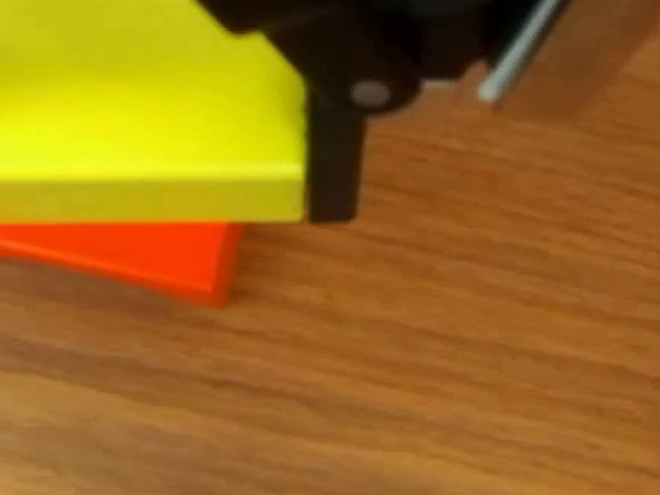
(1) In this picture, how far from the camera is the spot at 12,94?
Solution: 14.6 centimetres.
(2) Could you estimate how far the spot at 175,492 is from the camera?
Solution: 23.1 centimetres.
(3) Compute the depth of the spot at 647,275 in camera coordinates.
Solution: 24.2 centimetres.
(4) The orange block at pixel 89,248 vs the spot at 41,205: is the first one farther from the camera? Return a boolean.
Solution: True
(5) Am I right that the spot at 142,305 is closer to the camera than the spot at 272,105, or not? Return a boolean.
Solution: False
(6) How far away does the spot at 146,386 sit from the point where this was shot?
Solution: 23.4 centimetres.
